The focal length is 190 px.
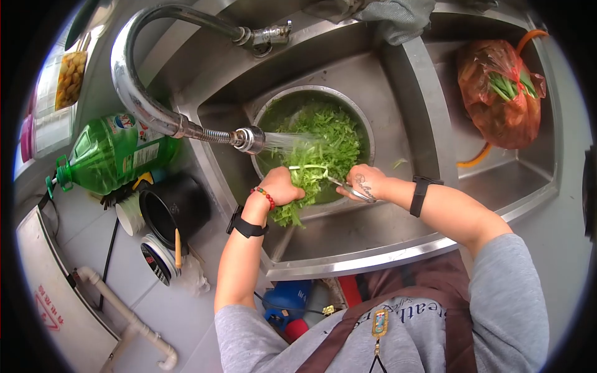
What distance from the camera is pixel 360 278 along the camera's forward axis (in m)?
0.603

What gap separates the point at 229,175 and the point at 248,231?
32.1 centimetres

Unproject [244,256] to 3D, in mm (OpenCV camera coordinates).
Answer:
(-109, 111, 317)

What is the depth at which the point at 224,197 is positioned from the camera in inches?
19.81

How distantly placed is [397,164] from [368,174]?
0.305 m

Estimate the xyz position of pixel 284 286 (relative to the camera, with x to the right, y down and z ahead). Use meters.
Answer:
(-0.145, 0.641, 1.214)

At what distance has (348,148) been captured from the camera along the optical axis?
21.72 inches

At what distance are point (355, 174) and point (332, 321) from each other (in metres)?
0.286

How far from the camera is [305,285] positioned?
1.310 meters

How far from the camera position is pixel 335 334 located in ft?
0.743

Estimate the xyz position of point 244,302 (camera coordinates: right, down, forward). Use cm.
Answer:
(-11.6, 20.5, 30.7)

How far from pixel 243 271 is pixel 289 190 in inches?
7.16

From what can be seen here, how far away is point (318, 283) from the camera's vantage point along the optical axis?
159.5 cm

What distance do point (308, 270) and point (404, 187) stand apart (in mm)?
378

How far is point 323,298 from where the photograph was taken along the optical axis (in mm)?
1534

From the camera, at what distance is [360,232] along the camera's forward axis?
1.871 feet

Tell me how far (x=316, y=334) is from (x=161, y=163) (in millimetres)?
624

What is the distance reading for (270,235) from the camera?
0.633m
